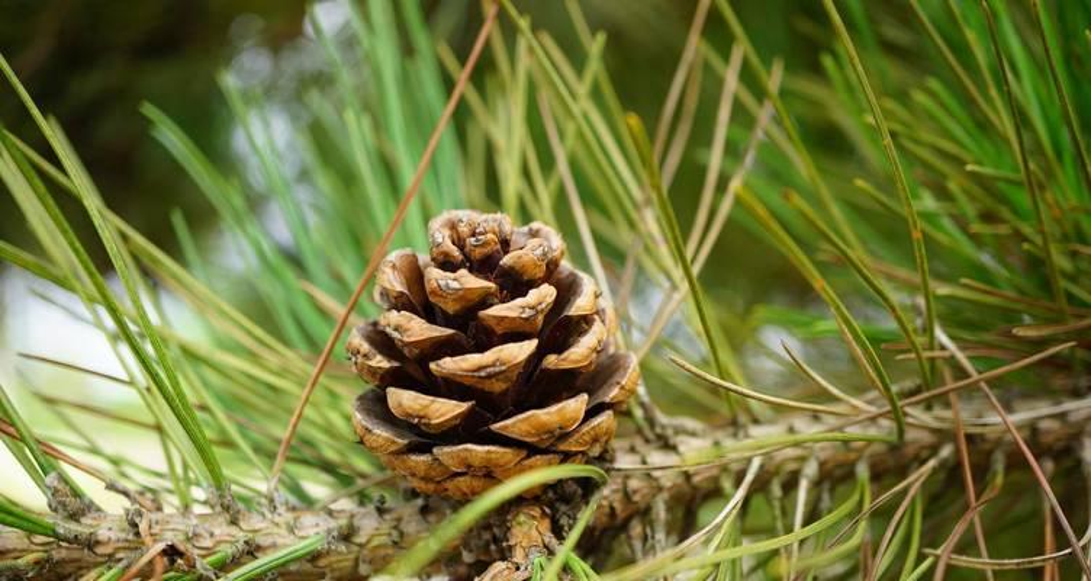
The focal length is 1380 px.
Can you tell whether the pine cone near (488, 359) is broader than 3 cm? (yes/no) Yes
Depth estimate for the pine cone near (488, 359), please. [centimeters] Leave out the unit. 25.1
